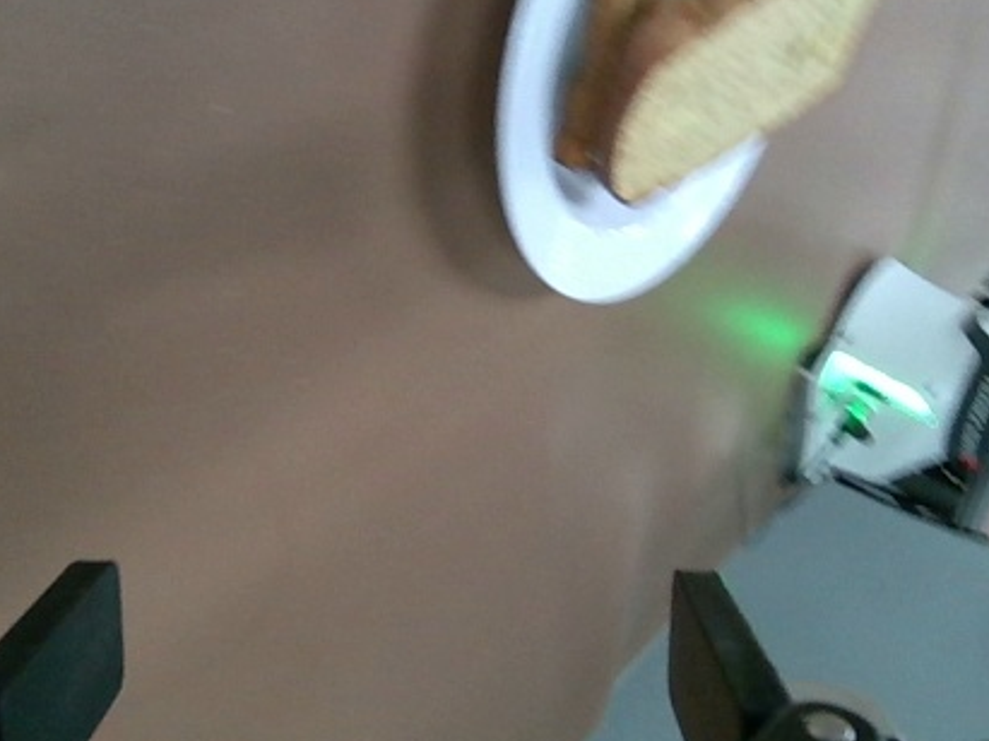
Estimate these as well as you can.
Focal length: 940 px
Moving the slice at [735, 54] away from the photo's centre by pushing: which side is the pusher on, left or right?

left

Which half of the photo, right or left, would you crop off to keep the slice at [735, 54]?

left

